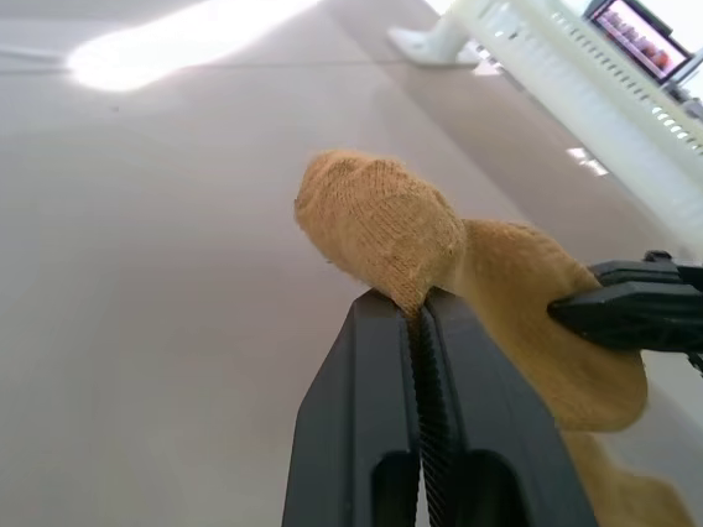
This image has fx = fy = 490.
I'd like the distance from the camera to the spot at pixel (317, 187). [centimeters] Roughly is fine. 10 centimetres
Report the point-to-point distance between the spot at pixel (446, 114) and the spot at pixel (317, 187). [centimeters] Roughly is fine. 35 centimetres
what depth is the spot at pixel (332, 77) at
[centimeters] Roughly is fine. 34 centimetres
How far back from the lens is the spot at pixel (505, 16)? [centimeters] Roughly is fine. 34 centimetres
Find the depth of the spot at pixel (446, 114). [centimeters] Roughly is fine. 42 centimetres
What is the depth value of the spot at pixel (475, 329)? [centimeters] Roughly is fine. 8 centimetres
